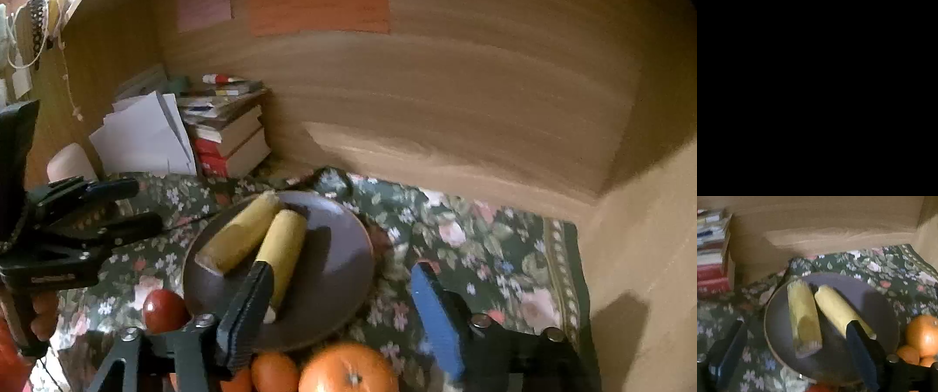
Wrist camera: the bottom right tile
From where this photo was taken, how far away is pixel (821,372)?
about 19.3 cm
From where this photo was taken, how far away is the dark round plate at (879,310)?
about 26.9 cm
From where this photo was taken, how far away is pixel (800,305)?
about 22.5 cm
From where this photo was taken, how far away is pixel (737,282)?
about 31.0 cm
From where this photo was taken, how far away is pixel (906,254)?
about 44.7 cm
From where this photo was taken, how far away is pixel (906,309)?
about 29.0 cm
